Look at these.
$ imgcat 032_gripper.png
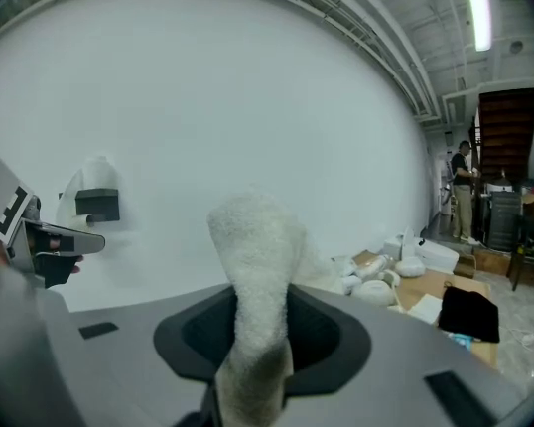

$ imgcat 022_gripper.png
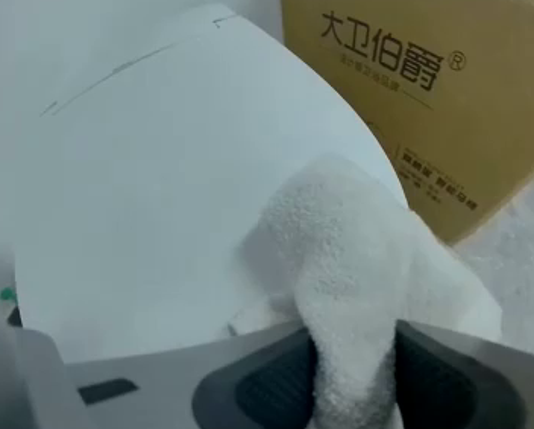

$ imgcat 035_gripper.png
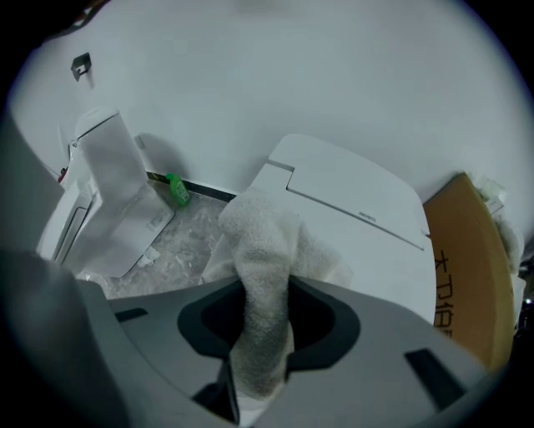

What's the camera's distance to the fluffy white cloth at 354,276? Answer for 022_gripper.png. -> 9.8 centimeters from the camera.
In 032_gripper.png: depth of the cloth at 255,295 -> Close to 9.0 centimeters.
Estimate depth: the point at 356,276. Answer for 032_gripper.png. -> About 58.4 centimeters.
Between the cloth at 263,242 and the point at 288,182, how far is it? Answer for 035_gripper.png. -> The distance is about 11.7 centimeters.
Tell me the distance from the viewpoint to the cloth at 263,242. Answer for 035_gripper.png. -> Estimated at 10.1 centimeters.
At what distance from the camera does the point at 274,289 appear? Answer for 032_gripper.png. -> Roughly 9.5 centimeters.
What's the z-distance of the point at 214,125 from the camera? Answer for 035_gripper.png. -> Somewhere near 38.4 centimeters.
